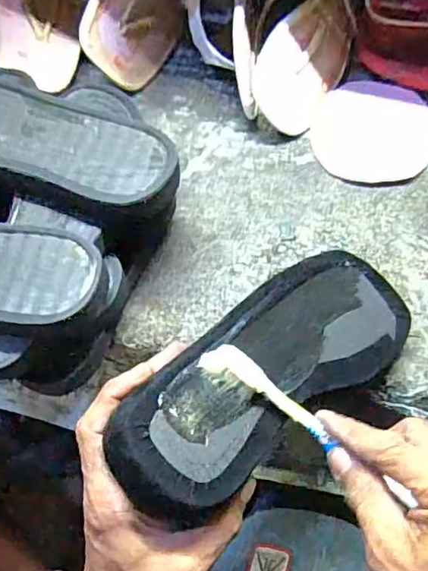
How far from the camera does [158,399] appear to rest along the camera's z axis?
0.945 ft

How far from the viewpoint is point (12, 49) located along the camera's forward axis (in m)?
0.596

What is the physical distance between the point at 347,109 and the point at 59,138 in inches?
10.62

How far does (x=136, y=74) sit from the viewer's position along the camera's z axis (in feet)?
1.944

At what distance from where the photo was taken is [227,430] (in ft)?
0.972

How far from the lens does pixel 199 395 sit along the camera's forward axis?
0.300 meters

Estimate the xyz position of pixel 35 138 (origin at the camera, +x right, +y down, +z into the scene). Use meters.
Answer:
(-0.131, -0.102, 0.447)

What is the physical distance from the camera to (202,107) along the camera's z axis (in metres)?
0.587

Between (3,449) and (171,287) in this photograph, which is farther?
(3,449)

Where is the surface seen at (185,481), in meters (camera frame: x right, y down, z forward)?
(-0.015, 0.101, 0.270)

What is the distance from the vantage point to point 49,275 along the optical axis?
1.236ft

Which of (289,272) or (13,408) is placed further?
(13,408)

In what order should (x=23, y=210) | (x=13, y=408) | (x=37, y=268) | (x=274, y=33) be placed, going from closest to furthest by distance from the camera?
(x=37, y=268)
(x=23, y=210)
(x=274, y=33)
(x=13, y=408)

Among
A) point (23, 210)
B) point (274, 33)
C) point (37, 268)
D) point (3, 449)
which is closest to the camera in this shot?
point (37, 268)

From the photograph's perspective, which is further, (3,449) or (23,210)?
(3,449)

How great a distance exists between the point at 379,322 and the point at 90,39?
37.1cm

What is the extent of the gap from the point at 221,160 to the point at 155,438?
336 mm

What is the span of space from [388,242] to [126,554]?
13.21 inches

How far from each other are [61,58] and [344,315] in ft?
1.303

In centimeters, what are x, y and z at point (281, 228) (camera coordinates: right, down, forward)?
(6.0, -4.5, 50.1)

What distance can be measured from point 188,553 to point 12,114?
1.148 ft

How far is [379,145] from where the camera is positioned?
53.8 centimetres

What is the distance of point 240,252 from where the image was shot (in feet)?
1.615
